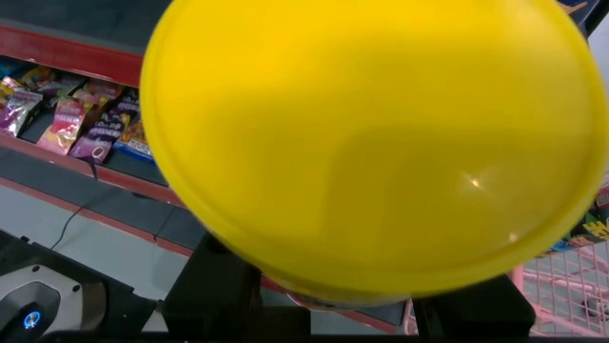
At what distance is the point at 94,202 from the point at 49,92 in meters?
0.441

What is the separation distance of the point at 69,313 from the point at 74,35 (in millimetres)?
333

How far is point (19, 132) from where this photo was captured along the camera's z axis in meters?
0.894

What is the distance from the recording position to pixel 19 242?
1.310 feet

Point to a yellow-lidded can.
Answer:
(382, 143)

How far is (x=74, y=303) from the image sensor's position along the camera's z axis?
1.111ft

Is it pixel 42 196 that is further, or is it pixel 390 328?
pixel 42 196

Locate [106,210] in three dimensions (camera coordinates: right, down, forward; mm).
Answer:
(-741, 142, 1198)

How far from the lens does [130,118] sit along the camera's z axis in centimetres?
86.7

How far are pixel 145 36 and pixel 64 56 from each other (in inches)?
4.63

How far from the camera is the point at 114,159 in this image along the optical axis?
817 millimetres

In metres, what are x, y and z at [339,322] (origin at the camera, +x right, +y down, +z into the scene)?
(0.130, 0.512, 1.076)

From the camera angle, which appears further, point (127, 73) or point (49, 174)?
point (49, 174)

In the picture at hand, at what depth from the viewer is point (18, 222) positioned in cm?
127.2

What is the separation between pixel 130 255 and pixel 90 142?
0.532 m

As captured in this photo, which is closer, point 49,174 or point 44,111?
point 44,111

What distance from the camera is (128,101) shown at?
35.86 inches

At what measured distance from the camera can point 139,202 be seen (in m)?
1.199
